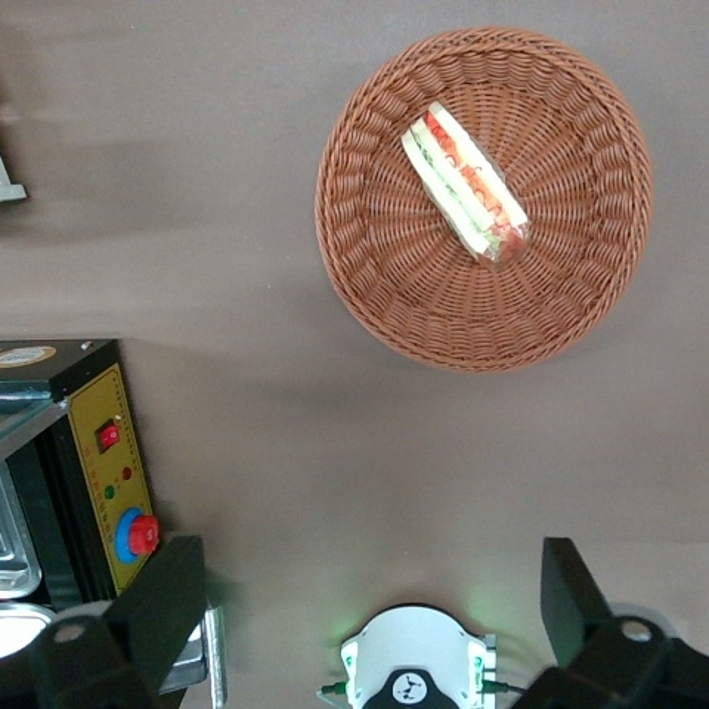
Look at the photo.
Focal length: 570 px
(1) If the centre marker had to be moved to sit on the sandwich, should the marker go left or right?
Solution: right
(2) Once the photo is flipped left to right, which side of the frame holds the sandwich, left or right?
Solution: left
